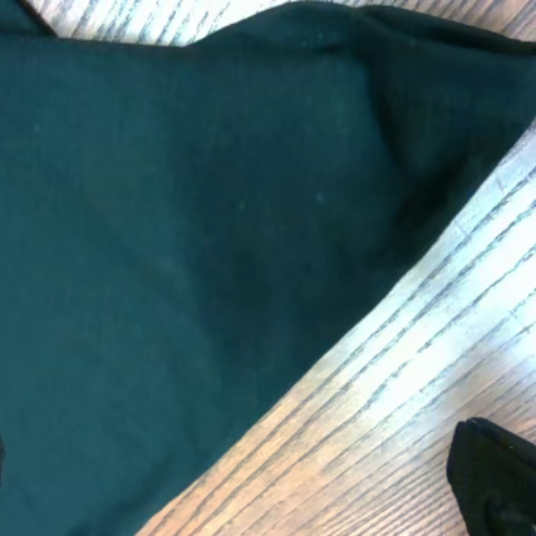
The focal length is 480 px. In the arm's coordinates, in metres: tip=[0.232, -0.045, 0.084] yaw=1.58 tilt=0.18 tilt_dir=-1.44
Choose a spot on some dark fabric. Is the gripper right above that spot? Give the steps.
Dark fabric: pixel (85, 230)
Spot straight below the gripper: (272, 253)
Error right in the image ~ -0.074 m
Error up in the image ~ 0.003 m
Image right, in the arm's axes = (cos(yaw), sin(yaw)) = (cos(1.58), sin(1.58)) = (-0.009, 1.000)
Image up, in the arm's axes = (-sin(yaw), cos(yaw)) = (-1.000, -0.009)
Move = error right * image right + error up * image up = -0.074 * (-0.009, 1.000) + 0.003 * (-1.000, -0.009) = (-0.002, -0.074) m
Target = tip + move = (0.232, -0.045) + (-0.002, -0.074) = (0.230, -0.119) m
Distance to move = sqrt((-0.002)**2 + (-0.074)**2) = 0.074 m
Lined up (within 0.02 m)? 0.074 >= 0.02, so no
